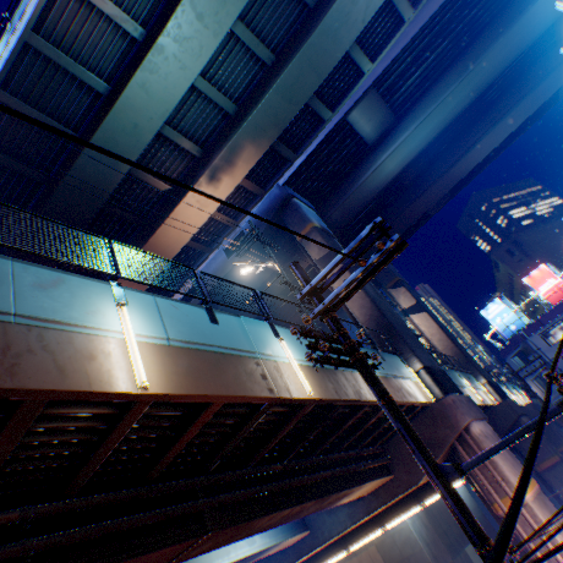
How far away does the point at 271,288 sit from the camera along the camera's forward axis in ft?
106

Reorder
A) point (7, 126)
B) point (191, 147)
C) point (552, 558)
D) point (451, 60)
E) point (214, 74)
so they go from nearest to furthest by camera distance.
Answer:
point (552, 558)
point (7, 126)
point (214, 74)
point (191, 147)
point (451, 60)

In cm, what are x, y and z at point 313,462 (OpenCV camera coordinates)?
(112, 636, 1389)

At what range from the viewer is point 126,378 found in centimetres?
640

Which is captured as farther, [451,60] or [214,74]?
[451,60]

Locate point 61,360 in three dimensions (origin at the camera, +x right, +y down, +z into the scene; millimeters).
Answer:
(-3292, 1179, 5768)

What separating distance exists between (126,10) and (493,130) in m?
27.2

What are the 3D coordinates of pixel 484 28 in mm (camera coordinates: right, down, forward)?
(12824, -16059, 25162)

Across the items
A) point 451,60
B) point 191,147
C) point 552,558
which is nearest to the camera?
point 552,558

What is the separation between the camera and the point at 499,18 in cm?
2473

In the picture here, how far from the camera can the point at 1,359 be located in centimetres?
512

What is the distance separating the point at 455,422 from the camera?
17.0 metres

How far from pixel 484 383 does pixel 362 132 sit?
2022 centimetres

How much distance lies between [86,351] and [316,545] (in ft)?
59.9

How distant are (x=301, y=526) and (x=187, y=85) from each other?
21.4m

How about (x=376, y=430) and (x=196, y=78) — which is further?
(x=196, y=78)

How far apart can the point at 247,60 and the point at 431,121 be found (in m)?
14.3

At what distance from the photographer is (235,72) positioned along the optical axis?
61.5ft

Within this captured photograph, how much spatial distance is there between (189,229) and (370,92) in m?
14.2

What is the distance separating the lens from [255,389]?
878cm

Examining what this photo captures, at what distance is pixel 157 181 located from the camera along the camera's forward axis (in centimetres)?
2067

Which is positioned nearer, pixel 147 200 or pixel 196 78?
pixel 196 78

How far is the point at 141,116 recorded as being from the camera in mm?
16704
